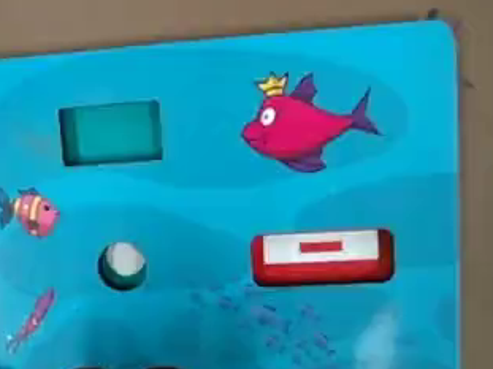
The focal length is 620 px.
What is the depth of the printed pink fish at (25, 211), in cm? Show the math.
Physical span ≈ 1.5 cm
Edge pixels: (1, 210), (59, 213)
Span in the image = √((59 - 1)² + (213 - 210)²) = 58 px
Distance from the camera = focal length · physical span / span in the image = 620 · 1.5 / 58 = 16.0 cm
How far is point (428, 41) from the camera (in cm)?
13.8
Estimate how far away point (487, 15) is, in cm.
13.8
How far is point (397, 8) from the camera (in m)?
0.141
